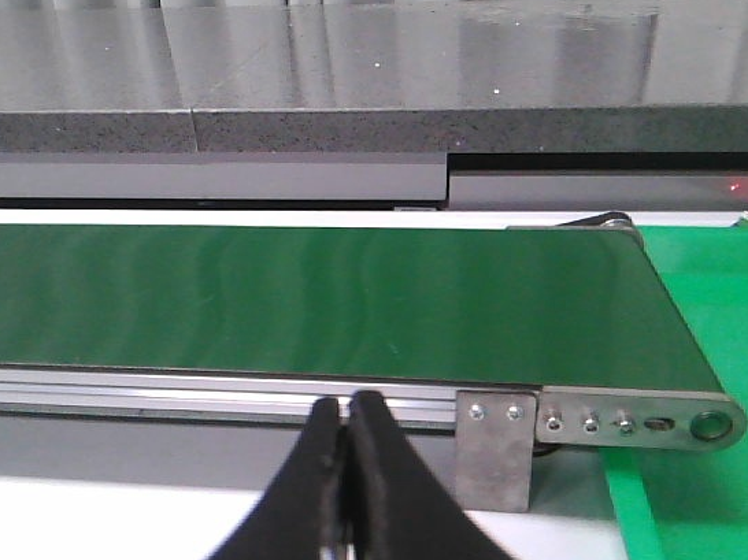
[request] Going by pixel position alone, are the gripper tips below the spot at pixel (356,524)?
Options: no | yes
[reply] no
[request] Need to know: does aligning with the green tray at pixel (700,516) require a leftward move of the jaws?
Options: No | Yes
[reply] No
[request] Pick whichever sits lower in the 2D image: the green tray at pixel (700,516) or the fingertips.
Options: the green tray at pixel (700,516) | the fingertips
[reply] the green tray at pixel (700,516)
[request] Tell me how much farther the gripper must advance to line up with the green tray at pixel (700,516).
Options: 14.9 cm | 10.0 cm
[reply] 14.9 cm
